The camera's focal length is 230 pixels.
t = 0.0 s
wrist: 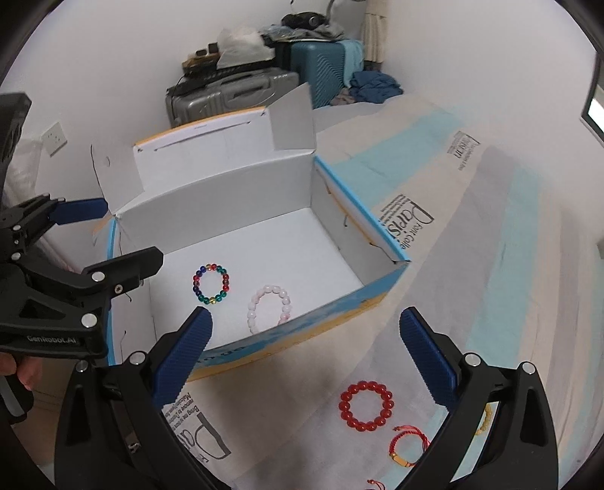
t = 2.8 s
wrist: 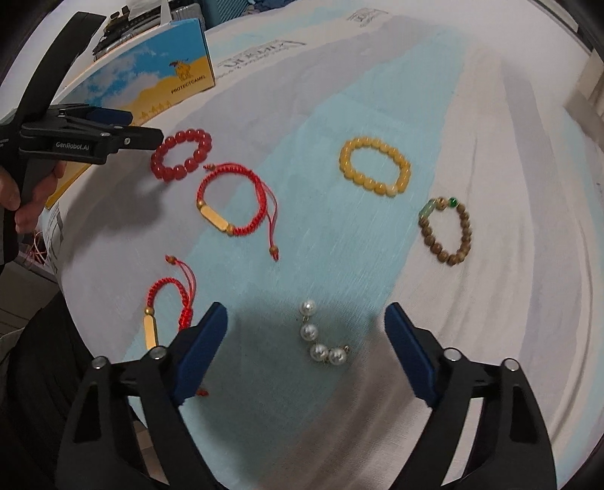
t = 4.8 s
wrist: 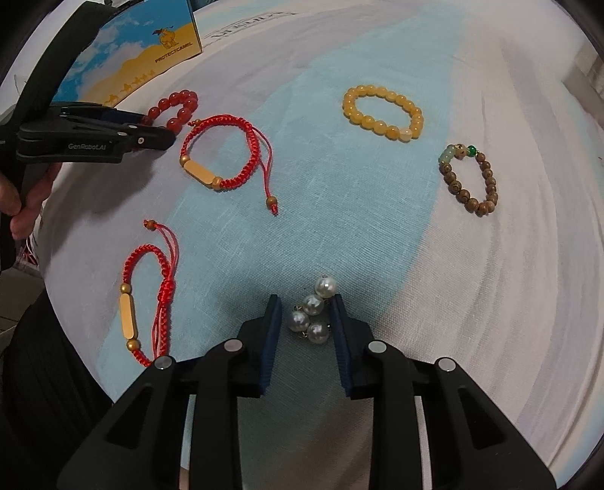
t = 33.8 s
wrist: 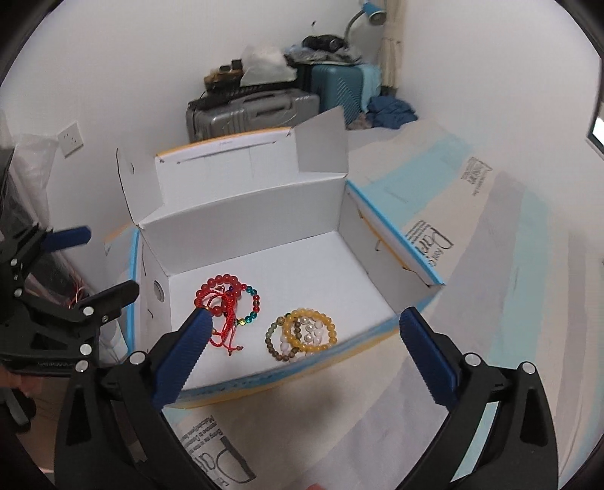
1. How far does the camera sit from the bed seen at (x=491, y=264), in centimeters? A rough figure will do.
Around 43 cm.
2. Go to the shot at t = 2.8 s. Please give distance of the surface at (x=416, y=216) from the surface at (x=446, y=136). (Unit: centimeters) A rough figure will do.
15 cm
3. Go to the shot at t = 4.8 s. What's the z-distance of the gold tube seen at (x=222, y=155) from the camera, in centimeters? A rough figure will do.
Roughly 14 cm.
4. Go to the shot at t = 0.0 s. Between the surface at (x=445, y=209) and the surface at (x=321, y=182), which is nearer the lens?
The surface at (x=321, y=182) is closer to the camera.
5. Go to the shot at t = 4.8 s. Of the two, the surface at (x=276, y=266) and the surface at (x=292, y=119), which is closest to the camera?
That's the surface at (x=276, y=266).
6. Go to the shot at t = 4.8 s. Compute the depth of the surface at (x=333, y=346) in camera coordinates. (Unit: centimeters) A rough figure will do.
Estimated at 11 cm.
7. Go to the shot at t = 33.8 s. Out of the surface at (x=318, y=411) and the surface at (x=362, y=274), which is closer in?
The surface at (x=318, y=411) is closer.
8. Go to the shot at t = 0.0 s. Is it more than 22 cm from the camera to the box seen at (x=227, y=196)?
yes
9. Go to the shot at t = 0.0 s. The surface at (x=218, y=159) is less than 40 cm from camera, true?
no
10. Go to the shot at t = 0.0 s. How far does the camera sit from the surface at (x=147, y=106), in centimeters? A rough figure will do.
The surface at (x=147, y=106) sits about 57 cm away.
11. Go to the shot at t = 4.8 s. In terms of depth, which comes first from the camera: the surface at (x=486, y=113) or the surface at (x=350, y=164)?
The surface at (x=350, y=164), by the look of it.
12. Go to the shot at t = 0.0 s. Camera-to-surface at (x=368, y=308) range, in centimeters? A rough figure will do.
Roughly 32 cm from the viewpoint.
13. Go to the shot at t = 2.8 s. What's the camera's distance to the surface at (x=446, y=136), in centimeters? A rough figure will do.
Roughly 23 cm.
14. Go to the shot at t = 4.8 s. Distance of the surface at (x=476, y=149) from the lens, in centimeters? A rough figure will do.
I'd estimate 15 cm.
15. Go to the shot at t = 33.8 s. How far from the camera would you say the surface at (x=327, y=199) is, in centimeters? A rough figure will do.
I'd estimate 38 cm.
